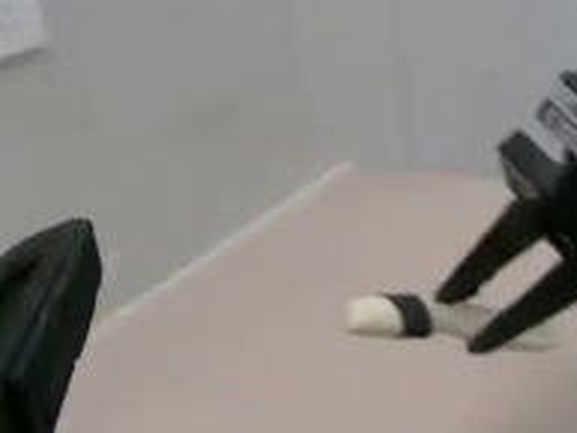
Which is farther from the spot the photo was taken from, pixel (168, 4) or pixel (536, 192)?
Options: pixel (168, 4) | pixel (536, 192)
pixel (168, 4)
does the camera sit more than 50 cm from pixel (183, 40)
Options: No | Yes
Yes
Can you tell how far pixel (19, 180) is from the camera?
Options: 91.7 cm | 129.7 cm
91.7 cm
Next, the distance between pixel (183, 40) and pixel (548, 171).
Options: 68.8 cm | 35.9 cm
68.8 cm
Ranking pixel (7, 55) and pixel (237, 114) by distance from the camera, which comes out farther?
Options: pixel (7, 55) | pixel (237, 114)
pixel (237, 114)
In this picture, how far from the camera is pixel (548, 171)?
Options: 46.6 cm | 91.2 cm | 178.3 cm | 348.5 cm
46.6 cm
Please determine how far apart pixel (536, 192) and pixel (7, 55) are.
Options: 27.8 cm | 57.6 cm | 246.2 cm | 119.0 cm
57.6 cm
Taking depth into account, what's the distance between pixel (19, 180) and pixel (168, 4)?
Options: 27.1 cm | 18.2 cm
27.1 cm
